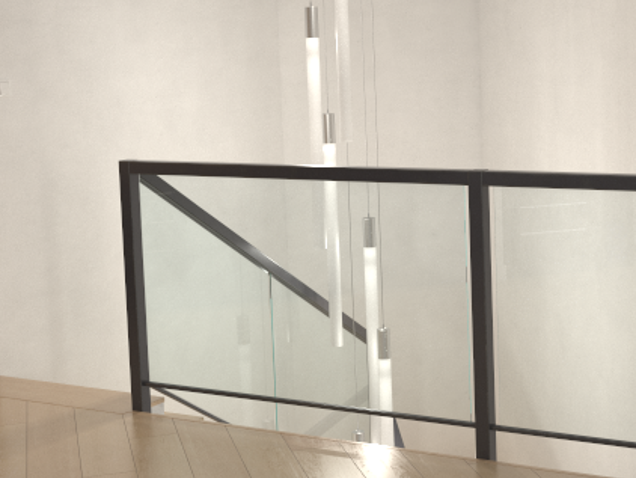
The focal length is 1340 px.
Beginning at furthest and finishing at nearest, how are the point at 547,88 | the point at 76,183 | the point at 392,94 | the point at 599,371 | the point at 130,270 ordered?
the point at 392,94 > the point at 547,88 > the point at 76,183 > the point at 130,270 > the point at 599,371

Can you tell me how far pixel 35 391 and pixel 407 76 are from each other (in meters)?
3.16

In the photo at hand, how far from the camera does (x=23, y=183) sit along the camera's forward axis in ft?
20.3

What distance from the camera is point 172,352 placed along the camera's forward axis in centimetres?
536

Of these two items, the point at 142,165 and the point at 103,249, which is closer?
the point at 142,165

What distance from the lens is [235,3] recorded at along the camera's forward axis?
7.42 meters

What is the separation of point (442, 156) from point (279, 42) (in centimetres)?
121

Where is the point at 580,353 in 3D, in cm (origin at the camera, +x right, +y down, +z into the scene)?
(87, 38, 440)

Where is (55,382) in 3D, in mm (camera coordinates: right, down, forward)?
(-1213, 660, 6444)

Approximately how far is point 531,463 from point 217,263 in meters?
3.23

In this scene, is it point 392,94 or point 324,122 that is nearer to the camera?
point 324,122

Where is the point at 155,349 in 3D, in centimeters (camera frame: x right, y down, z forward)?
(-63, 43, 540)

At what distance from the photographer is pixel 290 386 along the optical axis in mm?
5075

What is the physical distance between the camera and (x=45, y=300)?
250 inches

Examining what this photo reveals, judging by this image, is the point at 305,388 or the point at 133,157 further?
the point at 133,157

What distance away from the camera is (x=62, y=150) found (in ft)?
20.9

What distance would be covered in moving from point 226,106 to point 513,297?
10.7 ft

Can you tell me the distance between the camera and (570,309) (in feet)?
14.4

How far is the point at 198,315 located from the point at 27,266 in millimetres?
1316

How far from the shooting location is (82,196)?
21.4 ft

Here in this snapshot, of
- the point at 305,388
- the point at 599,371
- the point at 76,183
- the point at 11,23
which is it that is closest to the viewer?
the point at 599,371

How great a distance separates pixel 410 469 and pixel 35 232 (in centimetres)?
246

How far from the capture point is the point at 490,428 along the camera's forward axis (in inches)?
182
